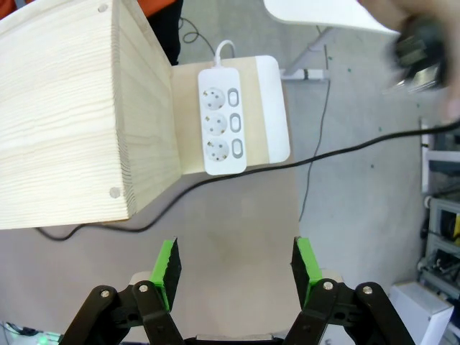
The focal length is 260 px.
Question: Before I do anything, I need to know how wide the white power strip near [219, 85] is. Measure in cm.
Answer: 6.7

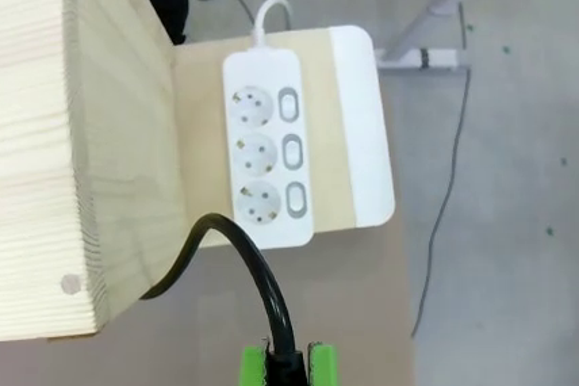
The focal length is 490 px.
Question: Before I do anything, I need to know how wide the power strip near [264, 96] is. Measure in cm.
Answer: 6.8

